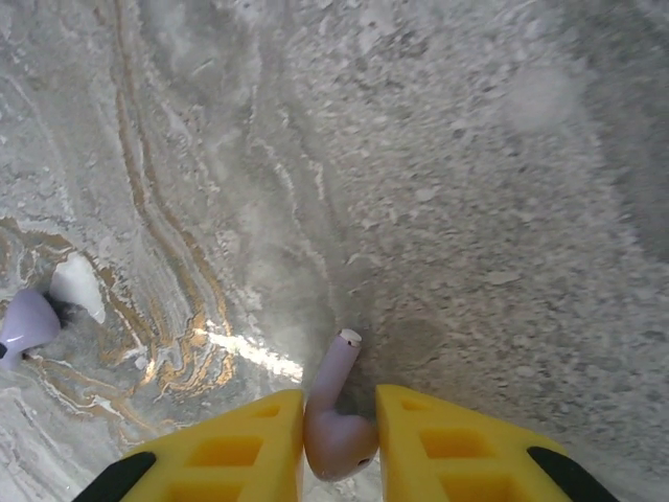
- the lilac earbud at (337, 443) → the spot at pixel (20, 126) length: 12 cm
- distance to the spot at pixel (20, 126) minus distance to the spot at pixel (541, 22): 4 cm
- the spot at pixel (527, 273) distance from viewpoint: 8 cm
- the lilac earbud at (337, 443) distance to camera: 9 cm
